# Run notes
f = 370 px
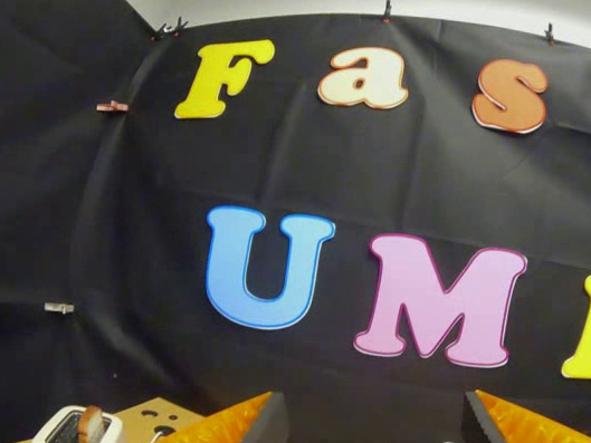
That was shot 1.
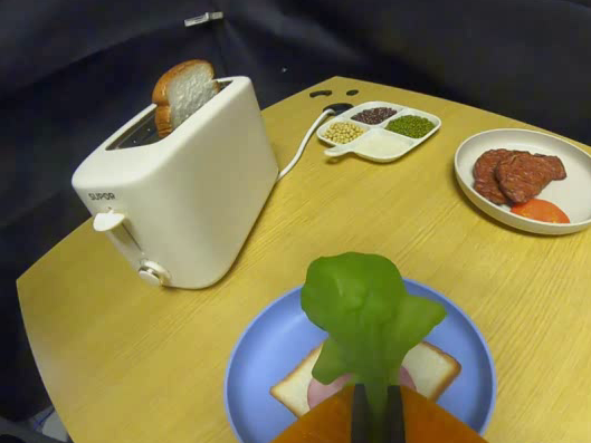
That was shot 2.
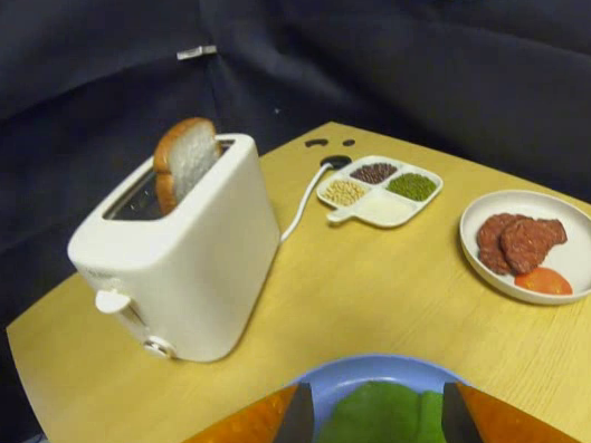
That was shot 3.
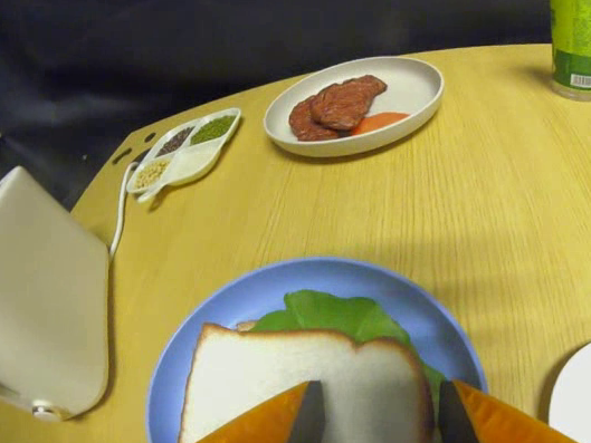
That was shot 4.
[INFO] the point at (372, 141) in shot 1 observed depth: 823 millimetres
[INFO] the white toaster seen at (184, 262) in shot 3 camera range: 266 millimetres
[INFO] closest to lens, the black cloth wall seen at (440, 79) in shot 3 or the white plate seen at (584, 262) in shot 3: the white plate
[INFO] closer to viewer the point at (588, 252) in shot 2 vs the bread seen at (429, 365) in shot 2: the bread seen at (429, 365) in shot 2
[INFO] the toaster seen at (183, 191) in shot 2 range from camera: 293 millimetres
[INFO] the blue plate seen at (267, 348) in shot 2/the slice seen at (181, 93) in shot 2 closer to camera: the blue plate
